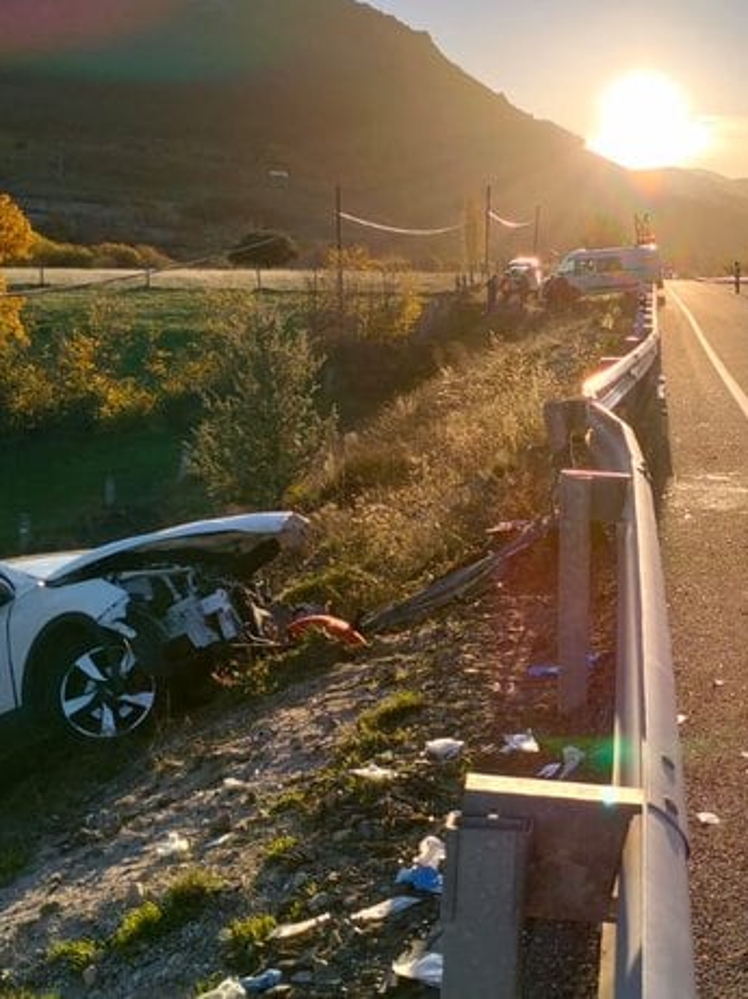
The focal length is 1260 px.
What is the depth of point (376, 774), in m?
4.992
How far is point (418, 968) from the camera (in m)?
3.383
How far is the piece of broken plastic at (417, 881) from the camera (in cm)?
396.7
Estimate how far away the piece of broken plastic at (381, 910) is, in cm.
385.2
